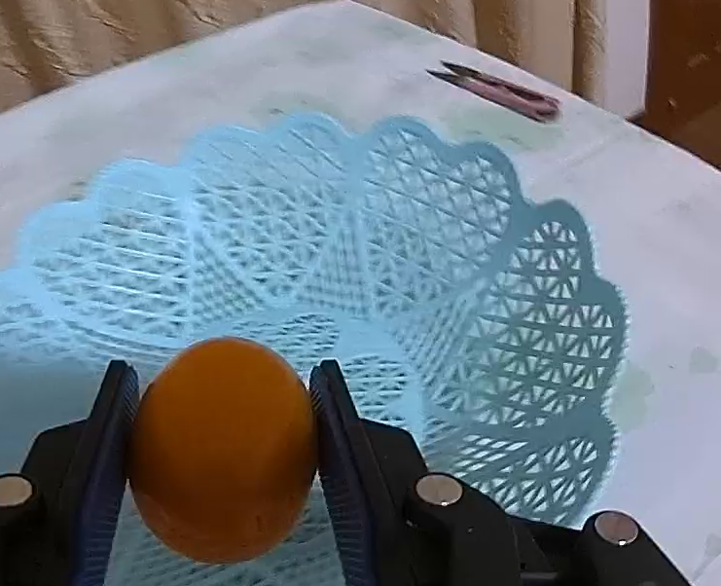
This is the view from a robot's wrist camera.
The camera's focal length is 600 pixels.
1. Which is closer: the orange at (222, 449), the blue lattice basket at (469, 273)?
orange
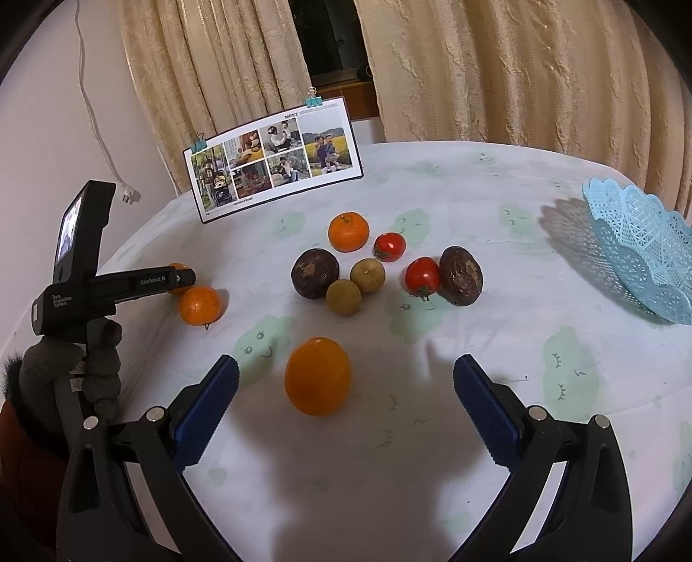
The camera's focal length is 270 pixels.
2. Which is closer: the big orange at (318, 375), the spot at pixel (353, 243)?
big orange at (318, 375)
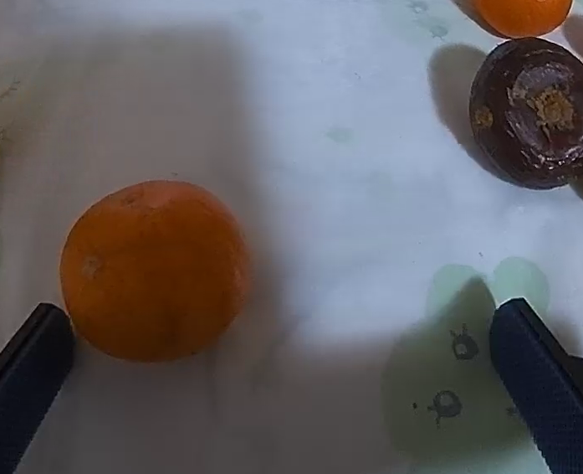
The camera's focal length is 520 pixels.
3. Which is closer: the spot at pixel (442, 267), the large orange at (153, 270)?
large orange at (153, 270)
